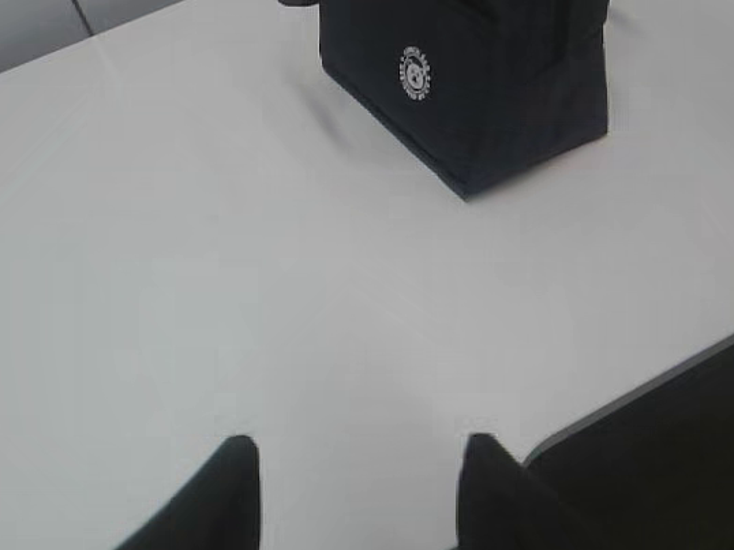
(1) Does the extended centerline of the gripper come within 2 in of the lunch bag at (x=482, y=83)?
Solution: No
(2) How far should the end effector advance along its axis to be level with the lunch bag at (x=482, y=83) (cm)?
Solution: Around 32.4 cm to go.
